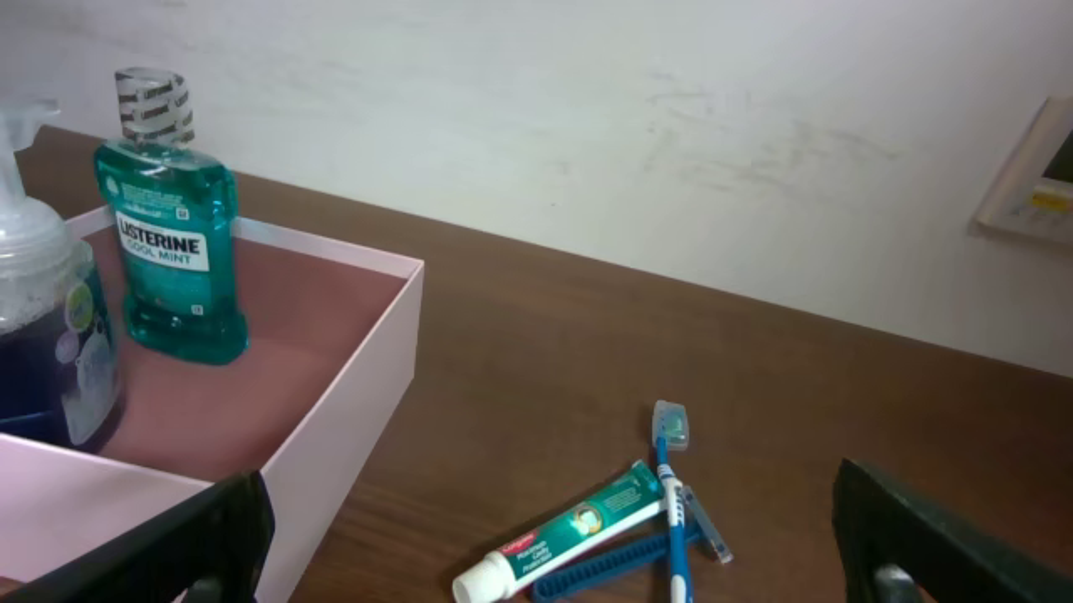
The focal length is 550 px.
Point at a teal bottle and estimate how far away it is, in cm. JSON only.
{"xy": [165, 185], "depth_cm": 29.1}
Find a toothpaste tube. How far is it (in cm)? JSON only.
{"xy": [624, 503], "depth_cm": 30.5}
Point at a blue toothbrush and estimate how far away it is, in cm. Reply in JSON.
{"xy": [668, 417], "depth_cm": 37.7}
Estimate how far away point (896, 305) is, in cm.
60.4
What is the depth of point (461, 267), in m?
0.56
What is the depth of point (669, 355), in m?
0.48
